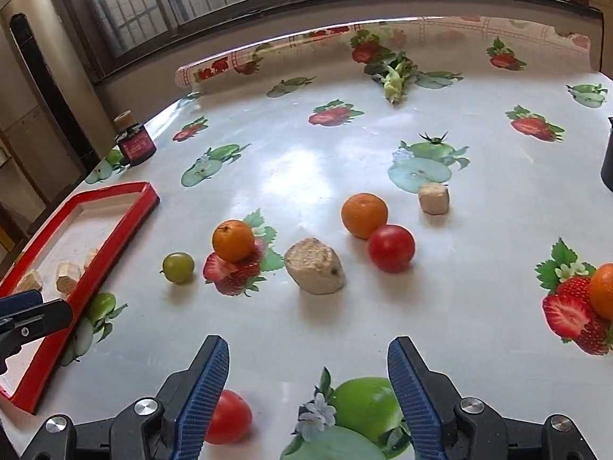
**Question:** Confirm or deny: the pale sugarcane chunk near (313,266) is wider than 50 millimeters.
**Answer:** no

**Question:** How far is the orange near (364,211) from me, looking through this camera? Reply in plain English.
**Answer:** The camera is 236 millimeters from the orange near (364,211).

